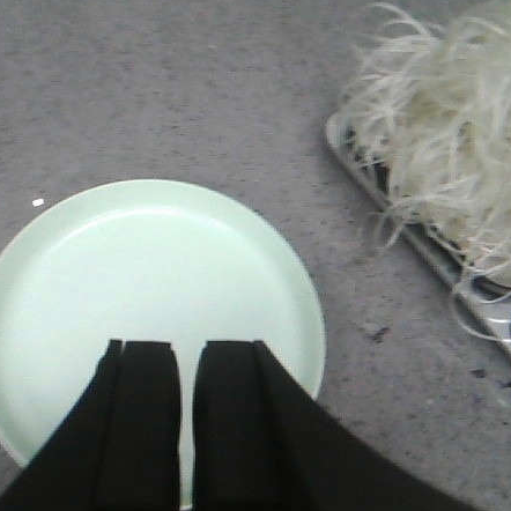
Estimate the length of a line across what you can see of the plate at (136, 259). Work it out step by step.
Real size: about 17.9 cm
Edge pixels: (8, 452), (270, 224)
Size in the image = sqrt((270 - 8)^2 + (452 - 224)^2) = 347 px
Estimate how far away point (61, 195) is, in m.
0.359
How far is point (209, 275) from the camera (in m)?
0.329
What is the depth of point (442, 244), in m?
0.306
